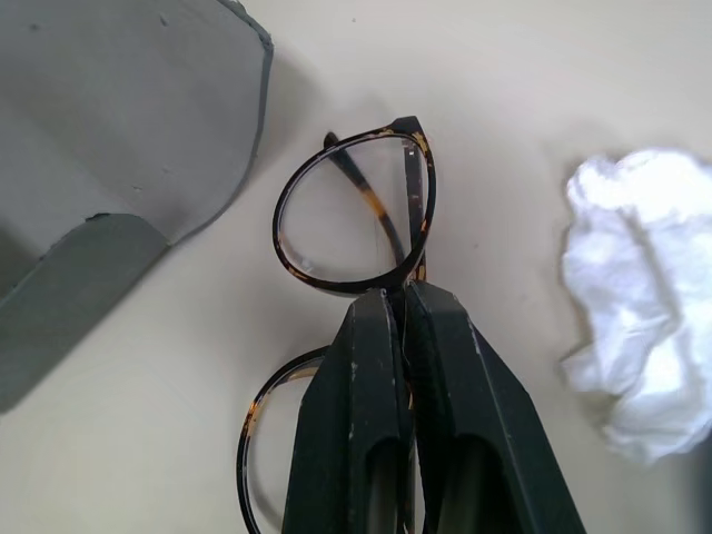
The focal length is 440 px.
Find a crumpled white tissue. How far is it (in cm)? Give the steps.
Position in the image: (641, 288)
Edge pixels: (636, 151), (636, 461)
Apparent size = 461 - 151 = 310 px
Physical size ≈ 10.4 cm
Depth = focal length × physical size / apparent size = 440 × 10.4 / 310 = 14.8 cm
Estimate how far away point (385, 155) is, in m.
0.145
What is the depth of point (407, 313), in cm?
8.5
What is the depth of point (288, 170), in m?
0.139
